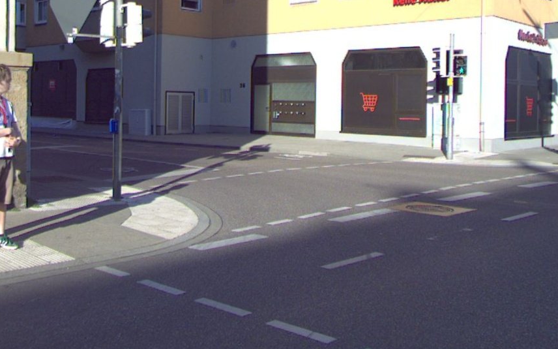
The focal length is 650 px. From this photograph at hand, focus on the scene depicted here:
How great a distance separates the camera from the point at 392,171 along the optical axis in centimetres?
1456

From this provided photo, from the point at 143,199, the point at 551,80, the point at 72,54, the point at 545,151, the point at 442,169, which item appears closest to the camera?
the point at 143,199

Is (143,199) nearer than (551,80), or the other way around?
(143,199)

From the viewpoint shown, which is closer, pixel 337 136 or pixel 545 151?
pixel 545 151

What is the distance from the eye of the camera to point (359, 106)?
954 inches

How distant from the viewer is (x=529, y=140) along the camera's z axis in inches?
937

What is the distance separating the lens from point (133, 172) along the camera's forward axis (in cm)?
1366

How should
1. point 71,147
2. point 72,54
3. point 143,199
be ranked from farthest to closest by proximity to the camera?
point 72,54 → point 71,147 → point 143,199

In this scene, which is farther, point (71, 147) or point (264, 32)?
point (264, 32)

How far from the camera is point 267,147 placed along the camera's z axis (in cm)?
2157

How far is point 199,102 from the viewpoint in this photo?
2798 centimetres

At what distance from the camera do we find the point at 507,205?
10.3 meters

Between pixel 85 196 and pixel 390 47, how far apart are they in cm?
1590

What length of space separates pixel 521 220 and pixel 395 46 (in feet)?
48.8

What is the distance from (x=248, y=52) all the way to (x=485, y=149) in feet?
34.0

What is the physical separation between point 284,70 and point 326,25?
8.38 feet

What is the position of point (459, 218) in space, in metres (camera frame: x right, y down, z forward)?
(2.27, 0.51, 9.09)

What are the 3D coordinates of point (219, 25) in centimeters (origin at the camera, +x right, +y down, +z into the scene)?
(-256, -621, 2786)

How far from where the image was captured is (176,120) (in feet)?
88.3

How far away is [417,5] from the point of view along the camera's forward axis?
73.7ft

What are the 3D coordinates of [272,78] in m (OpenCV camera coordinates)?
(-0.31, -3.72, 26.36)

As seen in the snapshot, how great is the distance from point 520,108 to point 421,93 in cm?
319

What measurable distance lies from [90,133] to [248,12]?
831 cm
